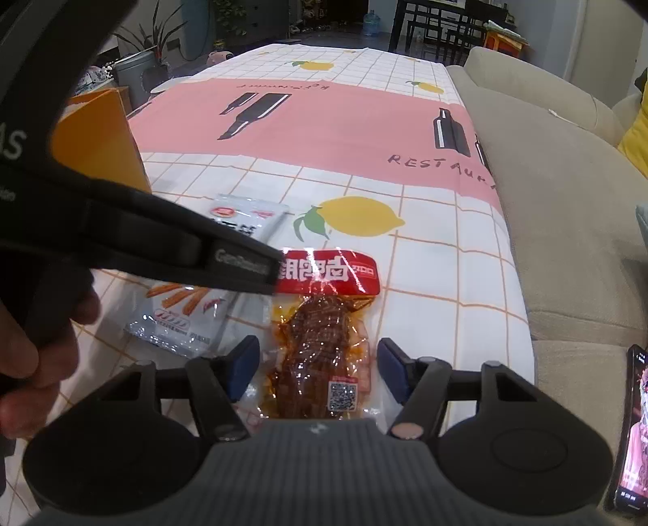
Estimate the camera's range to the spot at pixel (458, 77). About 60.6 centimetres from the camera.
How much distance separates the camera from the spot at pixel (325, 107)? Around 36.0 centimetres.
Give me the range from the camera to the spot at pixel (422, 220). Depth: 22.0 centimetres.
